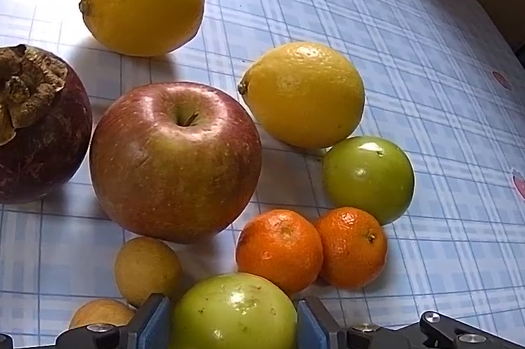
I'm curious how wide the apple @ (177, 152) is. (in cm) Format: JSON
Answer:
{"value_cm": 6.0}
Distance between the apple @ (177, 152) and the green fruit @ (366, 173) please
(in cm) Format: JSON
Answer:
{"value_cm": 10.4}
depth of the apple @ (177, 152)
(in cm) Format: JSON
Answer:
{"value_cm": 15.8}
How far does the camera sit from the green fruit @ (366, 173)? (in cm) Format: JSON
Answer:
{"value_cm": 22.4}
